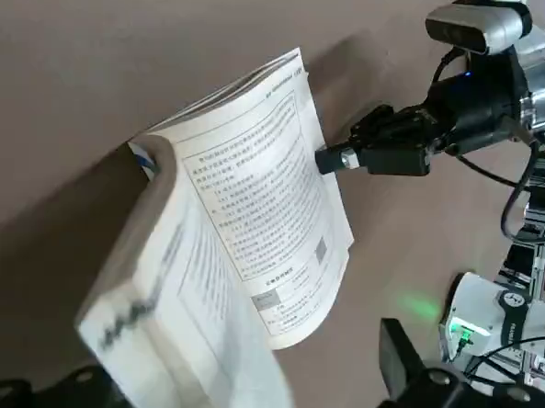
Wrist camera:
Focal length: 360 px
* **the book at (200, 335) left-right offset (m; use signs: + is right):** -0.03
